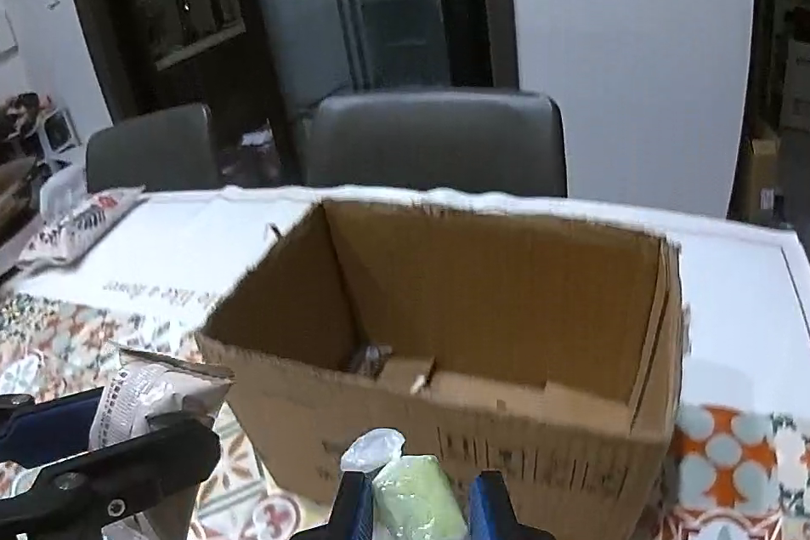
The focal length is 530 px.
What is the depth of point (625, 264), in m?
0.286
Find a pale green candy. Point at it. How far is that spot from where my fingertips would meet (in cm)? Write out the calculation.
Where the fingertips would meet: at (425, 491), depth ≈ 12.9 cm
Pale green candy: at (415, 498), depth ≈ 11.5 cm
Ahead = object depth − fingertip depth = 11.5 − 12.9 = -1.4 cm
Right of the fingertips ≈ -0.2 cm
Down from the fingertips ≈ -0.2 cm
Distance = √(ahead² + right² + down²) = √((-1.4)² + (-0.2)² + (-0.2)²) = 1.4 cm
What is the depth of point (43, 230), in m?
0.670
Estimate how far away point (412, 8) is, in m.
1.233
